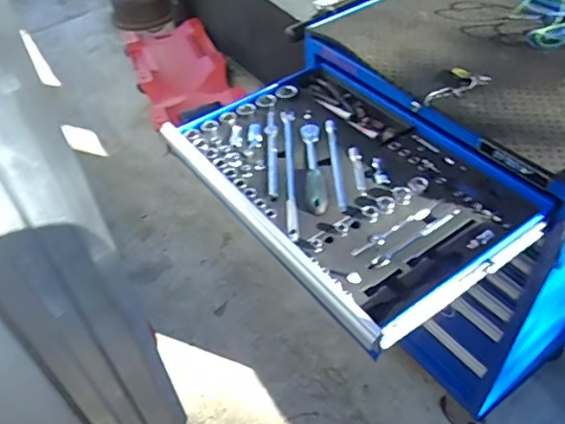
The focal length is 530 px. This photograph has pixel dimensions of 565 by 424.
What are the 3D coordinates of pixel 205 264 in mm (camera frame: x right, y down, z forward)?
(-291, 197, 1987)

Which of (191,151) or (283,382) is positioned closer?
(191,151)

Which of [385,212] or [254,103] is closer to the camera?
[385,212]

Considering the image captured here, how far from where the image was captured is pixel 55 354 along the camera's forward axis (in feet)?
1.530

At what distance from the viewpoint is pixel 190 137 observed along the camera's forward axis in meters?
1.083

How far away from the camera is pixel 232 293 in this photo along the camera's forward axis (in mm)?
1903

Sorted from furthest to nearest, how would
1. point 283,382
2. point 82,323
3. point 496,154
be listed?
point 283,382, point 496,154, point 82,323

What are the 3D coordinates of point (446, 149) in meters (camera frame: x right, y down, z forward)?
(0.303, -0.116, 0.993)

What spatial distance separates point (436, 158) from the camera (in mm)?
1010

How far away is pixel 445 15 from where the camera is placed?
1.020m

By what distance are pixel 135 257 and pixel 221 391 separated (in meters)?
0.692

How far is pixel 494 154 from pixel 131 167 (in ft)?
6.631

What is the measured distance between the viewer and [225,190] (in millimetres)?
929

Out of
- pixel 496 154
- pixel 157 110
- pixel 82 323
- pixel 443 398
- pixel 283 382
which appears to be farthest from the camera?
pixel 157 110

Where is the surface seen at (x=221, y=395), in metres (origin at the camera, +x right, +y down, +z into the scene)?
(-0.191, 0.579, 1.661)

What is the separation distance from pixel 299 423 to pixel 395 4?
1.235m

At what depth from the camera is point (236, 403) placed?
1.643 metres

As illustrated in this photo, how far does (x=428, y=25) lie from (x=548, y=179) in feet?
1.321

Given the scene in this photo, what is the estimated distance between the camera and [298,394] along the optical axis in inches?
67.94

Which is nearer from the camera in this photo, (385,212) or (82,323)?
(82,323)

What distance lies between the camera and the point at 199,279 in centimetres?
195.9

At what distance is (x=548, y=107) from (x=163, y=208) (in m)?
1.684

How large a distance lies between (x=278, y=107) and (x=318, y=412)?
3.269 ft
